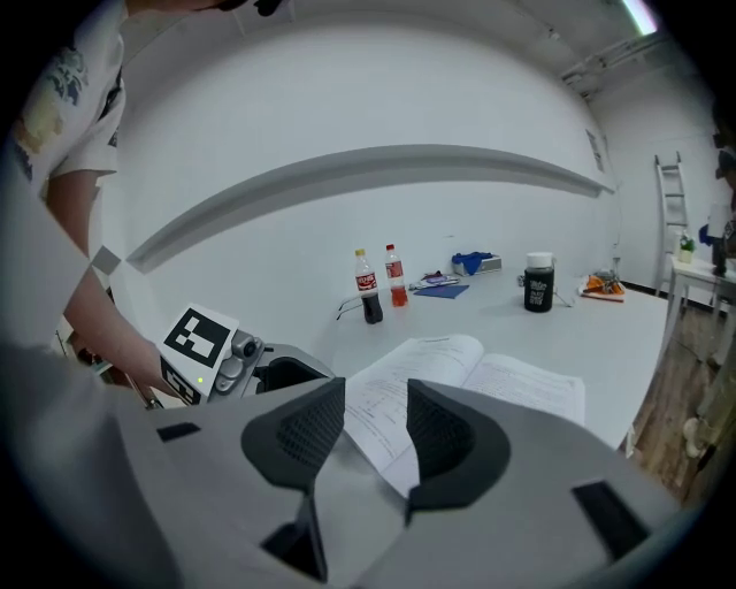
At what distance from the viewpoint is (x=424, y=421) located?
8.1cm

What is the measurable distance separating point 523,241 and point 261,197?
1.869 meters

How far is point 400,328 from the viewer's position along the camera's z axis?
0.513m

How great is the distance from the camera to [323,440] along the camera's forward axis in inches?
3.27

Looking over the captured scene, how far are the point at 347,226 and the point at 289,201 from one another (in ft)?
1.243

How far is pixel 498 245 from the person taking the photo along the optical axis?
1.054 meters

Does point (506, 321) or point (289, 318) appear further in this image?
point (289, 318)

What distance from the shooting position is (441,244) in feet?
3.350

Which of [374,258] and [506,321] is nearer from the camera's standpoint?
[506,321]

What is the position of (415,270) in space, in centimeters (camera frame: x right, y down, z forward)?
(28.4, -14.5, 104.2)

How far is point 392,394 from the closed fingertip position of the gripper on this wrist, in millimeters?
152

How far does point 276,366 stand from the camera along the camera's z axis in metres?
0.195

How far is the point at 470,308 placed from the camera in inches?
20.37

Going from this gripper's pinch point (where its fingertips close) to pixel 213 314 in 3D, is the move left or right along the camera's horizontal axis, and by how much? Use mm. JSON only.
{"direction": "left", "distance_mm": 166}

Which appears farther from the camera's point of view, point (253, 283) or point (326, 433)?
point (253, 283)

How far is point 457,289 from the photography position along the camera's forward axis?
2.392 ft

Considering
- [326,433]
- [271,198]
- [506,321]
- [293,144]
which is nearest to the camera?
[326,433]

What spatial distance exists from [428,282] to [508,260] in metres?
0.772

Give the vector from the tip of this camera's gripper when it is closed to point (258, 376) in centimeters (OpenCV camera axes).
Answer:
(-12.3, 4.3, 6.5)

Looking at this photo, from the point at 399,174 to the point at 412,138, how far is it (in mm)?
219

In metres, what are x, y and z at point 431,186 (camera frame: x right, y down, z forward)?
(0.386, -0.666, 0.943)

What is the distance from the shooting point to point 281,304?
101.6 cm

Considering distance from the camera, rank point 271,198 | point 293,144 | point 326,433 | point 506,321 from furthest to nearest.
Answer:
point 271,198
point 293,144
point 506,321
point 326,433

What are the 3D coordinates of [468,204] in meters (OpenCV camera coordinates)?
(0.654, -0.596, 0.982)

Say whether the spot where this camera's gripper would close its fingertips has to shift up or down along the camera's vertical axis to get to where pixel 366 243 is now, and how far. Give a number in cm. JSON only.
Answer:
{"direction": "up", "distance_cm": 35.1}

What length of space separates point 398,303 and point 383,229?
50.0 centimetres

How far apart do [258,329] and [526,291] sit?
1373mm
